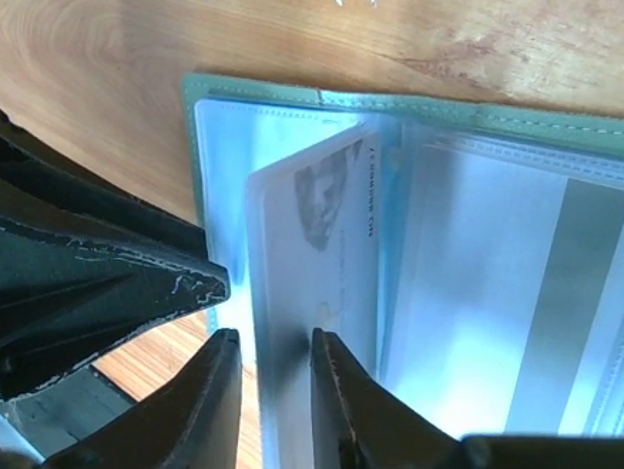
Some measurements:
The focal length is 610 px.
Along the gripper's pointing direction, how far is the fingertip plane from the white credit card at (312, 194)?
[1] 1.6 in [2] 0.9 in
2
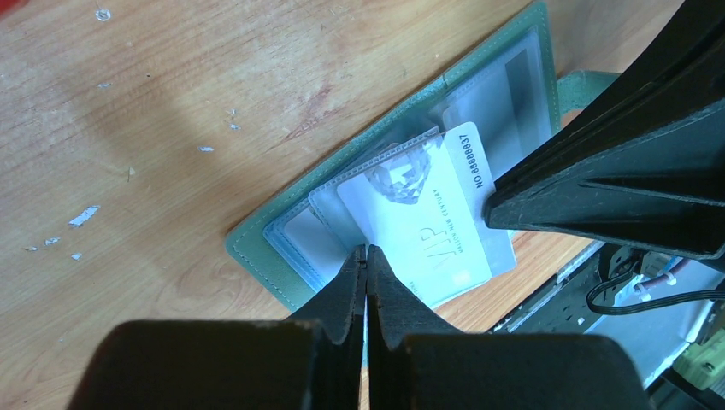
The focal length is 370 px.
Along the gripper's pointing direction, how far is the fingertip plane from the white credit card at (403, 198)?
0.4 in.
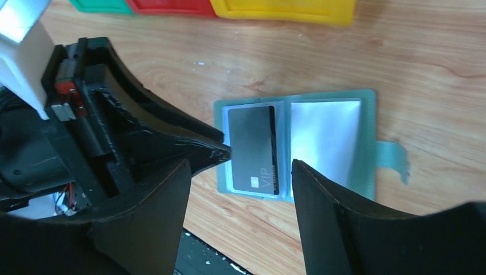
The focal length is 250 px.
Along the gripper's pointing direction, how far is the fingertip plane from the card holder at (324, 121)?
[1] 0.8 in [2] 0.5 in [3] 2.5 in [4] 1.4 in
3
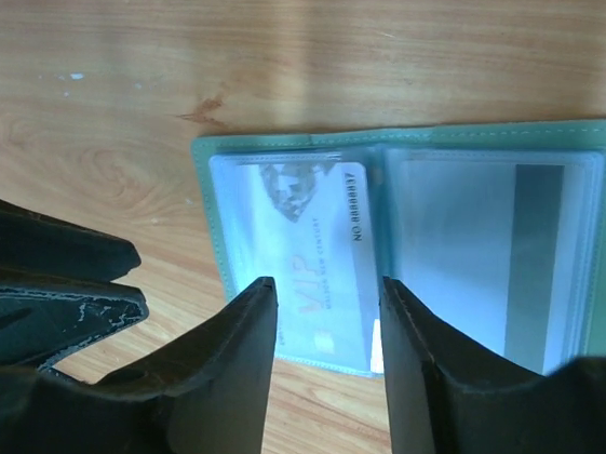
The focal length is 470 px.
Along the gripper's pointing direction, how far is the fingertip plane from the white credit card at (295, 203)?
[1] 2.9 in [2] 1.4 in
2
